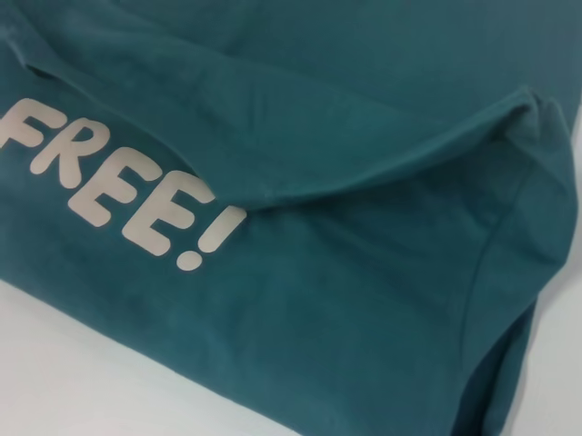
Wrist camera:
Compared with the lettering seen at (118, 192), is the shirt seen at (318, 300) closer to the camera?
[A] No
[B] Yes
Answer: B
Depth check: which is nearer the camera, pixel (143, 158) or pixel (316, 196)?
[A] pixel (316, 196)
[B] pixel (143, 158)
Answer: A
Compute the depth of pixel (54, 394) in camera coordinates.
[A] 71 cm
[B] 45 cm
[C] 18 cm
[D] 28 cm
Answer: D
In the actual world, the shirt seen at (318, 300) is how far from the lettering seen at (118, 192)?
[A] 29 cm
[B] 7 cm
[C] 14 cm
Answer: C
Along the viewing direction, how far away is pixel (239, 54)?
[A] 19 cm
[B] 38 cm
Answer: B
How far apart, point to point, are pixel (425, 402) and pixel (143, 158)?
[A] 11 cm
[B] 21 cm
Answer: B
What distance separates pixel (425, 402) from the camera?
[A] 70 cm
[B] 26 cm
[C] 50 cm
[D] 36 cm
Answer: B
Nearer to camera: pixel (495, 222), or pixel (169, 65)?
[A] pixel (169, 65)
[B] pixel (495, 222)
Answer: B
